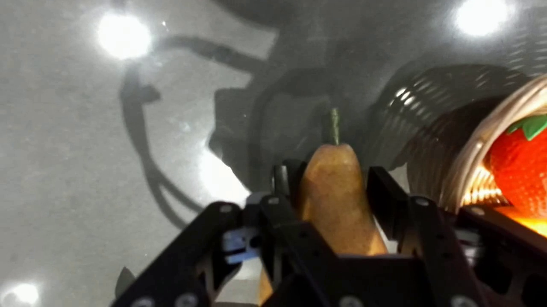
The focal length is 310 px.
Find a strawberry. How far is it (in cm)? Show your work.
Position in the image: (522, 170)
Endpoints: (515, 122), (515, 207)
Span in pixels = 207 − 122 = 85 px
True span ≈ 4.1 cm
Distance = focal length × true span ÷ span in pixels = 310 × 4.1 ÷ 85 = 15.0 cm
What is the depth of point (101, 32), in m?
0.16
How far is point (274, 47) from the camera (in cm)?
16.1
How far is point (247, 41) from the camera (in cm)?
16.0
